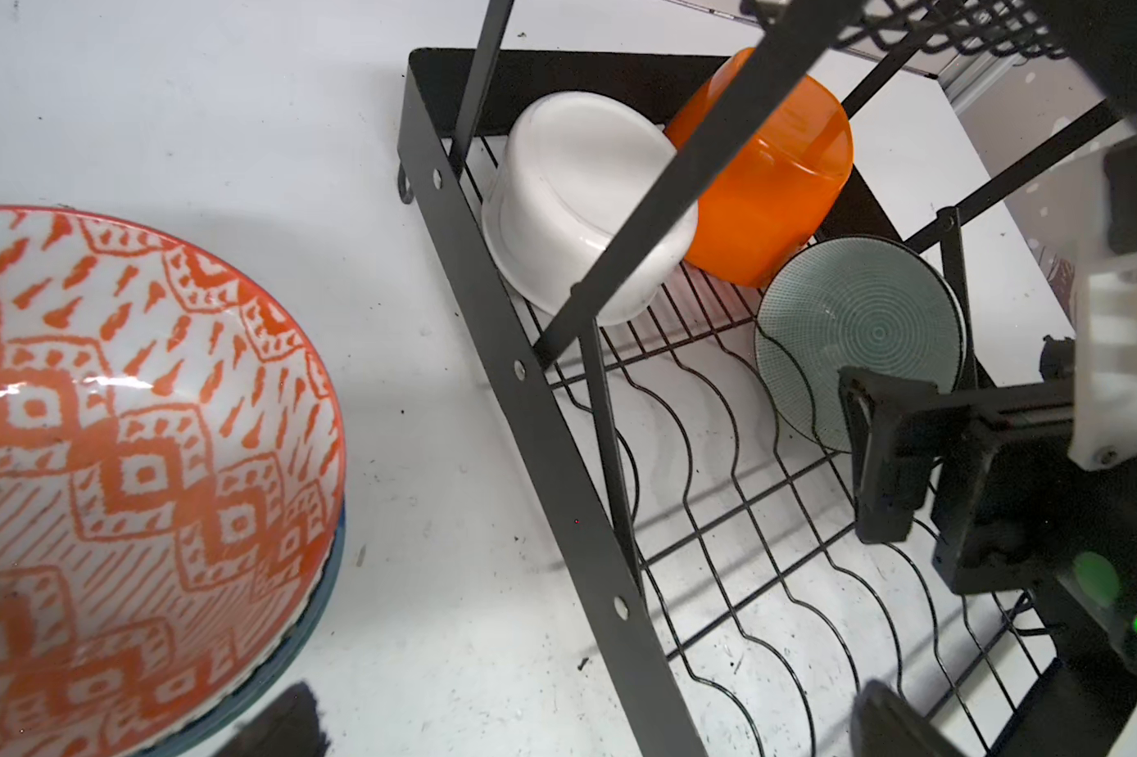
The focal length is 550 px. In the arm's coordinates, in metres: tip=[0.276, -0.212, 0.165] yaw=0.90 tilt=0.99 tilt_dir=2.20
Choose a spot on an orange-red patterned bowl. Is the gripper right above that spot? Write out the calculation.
Orange-red patterned bowl: at (38, 490)
Spot straight below the gripper: (430, 702)
Offset right in the picture ~ -0.120 m
Offset up in the picture ~ 0.049 m
Picture right, in the arm's axes = (cos(yaw), sin(yaw)) = (cos(0.90), sin(0.90)) = (0.622, 0.783)
Picture up, in the arm's axes = (-sin(yaw), cos(yaw)) = (-0.783, 0.622)
Move = offset right * picture right + offset up * picture up = -0.120 * (0.622, 0.783) + 0.049 * (-0.783, 0.622) = (-0.113, -0.063) m
Target = tip + move = (0.276, -0.212) + (-0.113, -0.063) = (0.163, -0.275) m
Length of the move = sqrt((-0.113)**2 + (-0.063)**2) = 0.129 m
Lined up (within 0.02 m)? 0.129 >= 0.02, so no
